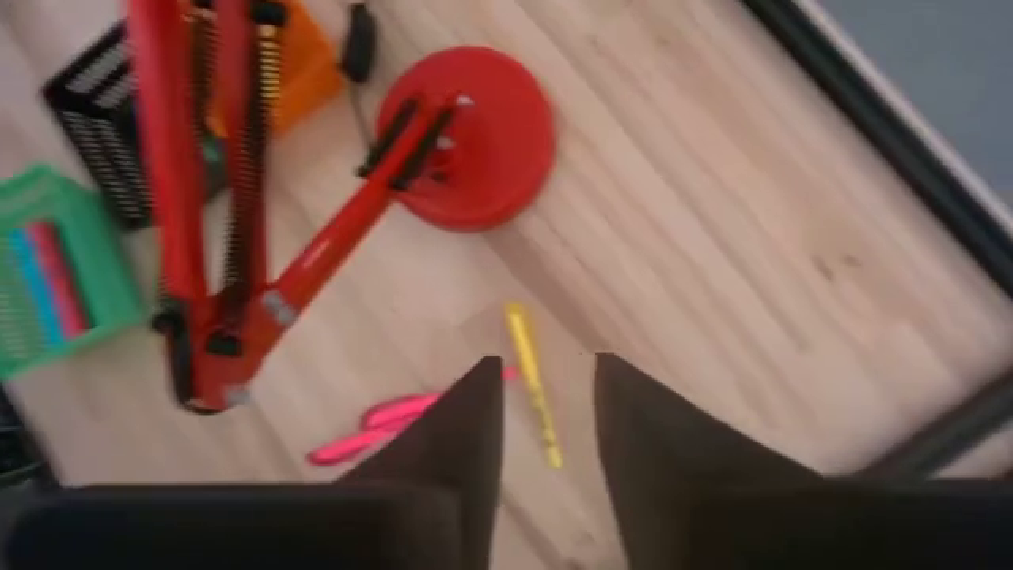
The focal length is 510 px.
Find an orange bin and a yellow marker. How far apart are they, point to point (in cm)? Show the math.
Orange bin: at (311, 78), depth ≈ 40.1 cm
Yellow marker: at (515, 311), depth ≈ 41.4 cm
Difference across the image ≈ 24.4 cm
Depth difference = 41.4 - 40.1 = 1.3 cm
Straight-line distance = √(difference across the image² + depth difference²) = √(24.4² + 1.3²) = 24.4 cm
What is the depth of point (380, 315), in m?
0.433
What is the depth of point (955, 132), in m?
0.374
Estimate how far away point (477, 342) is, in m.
0.421
